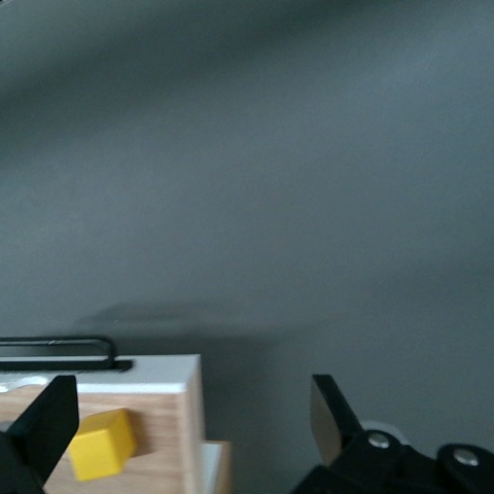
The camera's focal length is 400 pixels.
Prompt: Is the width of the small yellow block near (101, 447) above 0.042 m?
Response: yep

